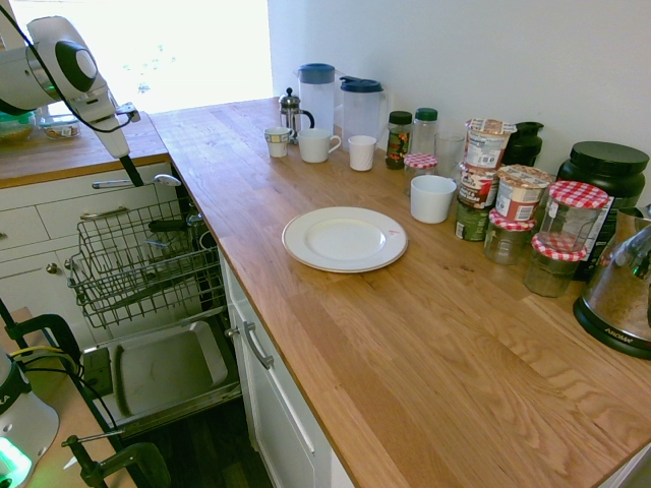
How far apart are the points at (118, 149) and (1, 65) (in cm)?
21.7
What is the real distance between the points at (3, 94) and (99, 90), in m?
0.162
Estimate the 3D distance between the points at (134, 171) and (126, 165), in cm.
2.3
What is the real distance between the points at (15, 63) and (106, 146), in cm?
18.7
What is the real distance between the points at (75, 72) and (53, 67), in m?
0.032
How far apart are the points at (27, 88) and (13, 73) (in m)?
0.028
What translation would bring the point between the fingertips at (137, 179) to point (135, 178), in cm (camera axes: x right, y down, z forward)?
0.2, 0.0, -1.4
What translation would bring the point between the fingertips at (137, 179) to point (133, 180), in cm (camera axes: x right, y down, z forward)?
-0.3, 0.5, -1.3
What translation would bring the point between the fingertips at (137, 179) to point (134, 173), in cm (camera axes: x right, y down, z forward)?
0.3, -1.1, -2.2
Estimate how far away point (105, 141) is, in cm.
78.8
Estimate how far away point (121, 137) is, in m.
0.799
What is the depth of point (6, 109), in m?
0.698
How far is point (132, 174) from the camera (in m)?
0.920
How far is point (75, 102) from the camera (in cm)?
78.7
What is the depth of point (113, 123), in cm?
78.6
